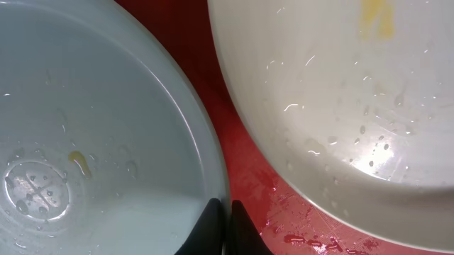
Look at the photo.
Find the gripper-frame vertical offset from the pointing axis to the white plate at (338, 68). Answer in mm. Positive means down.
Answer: -55
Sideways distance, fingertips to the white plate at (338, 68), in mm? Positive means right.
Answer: 43
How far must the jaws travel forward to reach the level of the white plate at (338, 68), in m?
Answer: 0.017
